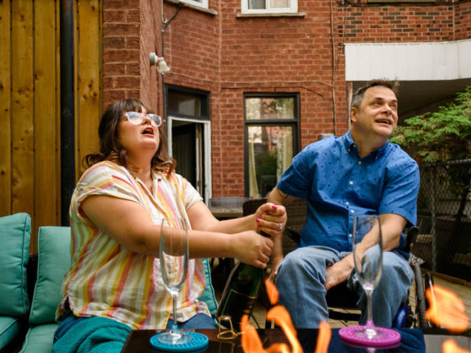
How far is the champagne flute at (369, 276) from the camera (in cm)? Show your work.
Edges: (368, 214), (367, 337)
True size: about 33.2 cm
Apparent size = sqrt((368 - 367)^2 + (337 - 214)^2) = 123 px
Focal length: about 470 px
Depth = focal length * true size / apparent size = 470 * 33.2 / 123 = 126.9 cm
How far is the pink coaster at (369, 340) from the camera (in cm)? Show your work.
Edges: (338, 335), (400, 340)
True size: about 15.1 cm
Apparent size = sqrt((400 - 338)^2 + (340 - 335)^2) = 62 px
Depth = focal length * true size / apparent size = 470 * 15.1 / 62 = 114.5 cm
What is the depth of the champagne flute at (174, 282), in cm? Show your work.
Edges: (173, 226), (175, 344)
True size: about 29.3 cm
Apparent size = sqrt((175 - 173)^2 + (344 - 226)^2) = 118 px
Depth = focal length * true size / apparent size = 470 * 29.3 / 118 = 116.7 cm
